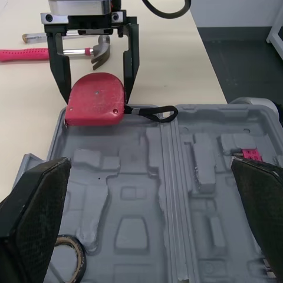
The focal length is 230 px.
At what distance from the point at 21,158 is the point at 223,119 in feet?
0.754

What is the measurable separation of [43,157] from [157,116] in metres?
0.133

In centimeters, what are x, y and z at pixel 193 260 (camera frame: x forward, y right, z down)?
(17.4, 3.9, 9.0)

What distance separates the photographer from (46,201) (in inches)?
2.81

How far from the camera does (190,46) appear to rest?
0.375 m

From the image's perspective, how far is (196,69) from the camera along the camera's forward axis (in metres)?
0.339

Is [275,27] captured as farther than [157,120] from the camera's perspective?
Yes

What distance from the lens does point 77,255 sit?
0.598ft

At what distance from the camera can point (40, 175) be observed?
7.2cm

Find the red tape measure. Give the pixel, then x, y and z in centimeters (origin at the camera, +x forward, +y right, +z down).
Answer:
(94,101), at (22.6, -4.6, -3.9)

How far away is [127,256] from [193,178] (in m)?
0.092

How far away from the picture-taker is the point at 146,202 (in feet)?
0.702

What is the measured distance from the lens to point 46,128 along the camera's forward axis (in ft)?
0.886

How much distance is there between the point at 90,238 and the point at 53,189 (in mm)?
131

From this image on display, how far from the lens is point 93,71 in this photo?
1.108 ft

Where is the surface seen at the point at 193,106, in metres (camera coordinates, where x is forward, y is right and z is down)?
(0.270, 0.059, -0.040)

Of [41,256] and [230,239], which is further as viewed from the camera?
[230,239]

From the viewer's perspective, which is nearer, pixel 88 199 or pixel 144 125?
pixel 88 199
